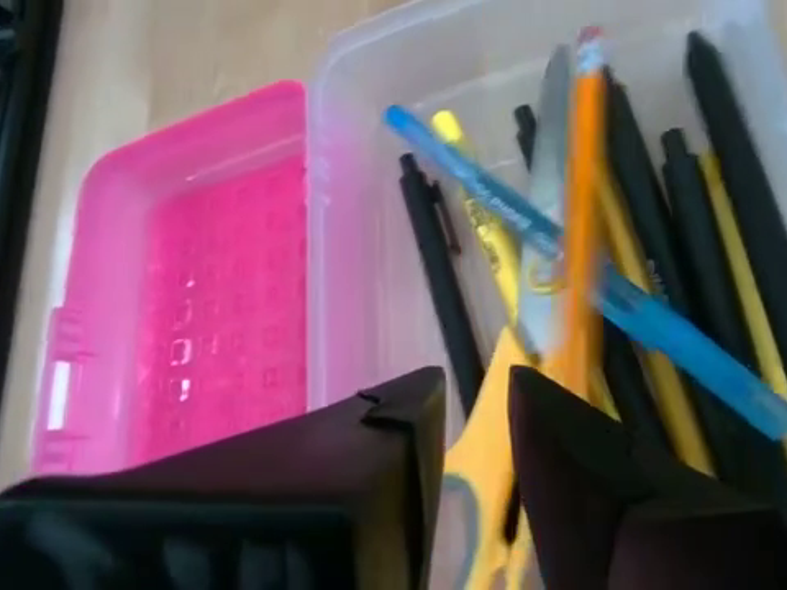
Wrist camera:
what's the side-to-side gap from the fingers to the blue pen at x=640, y=315
I need it in millimetres. Tell me briefly.
Around 51 millimeters to the right.
What forward distance along the gripper's pointing direction separates the fingertips from the orange pencil at x=584, y=181 (millimetres)? Tell me briefly.
Around 59 millimeters forward.
How far does the TCP still need to travel forward to reach the level of the blue pen at x=640, y=315 (millimetres)? Tell me briefly.
Around 36 millimeters to go.
Work out how much the end effector should move sideways and vertically to point at the orange pencil at x=584, y=181. I need it in millimetres. Answer in a sentence.
Move 39 millimeters to the right and 36 millimeters up.
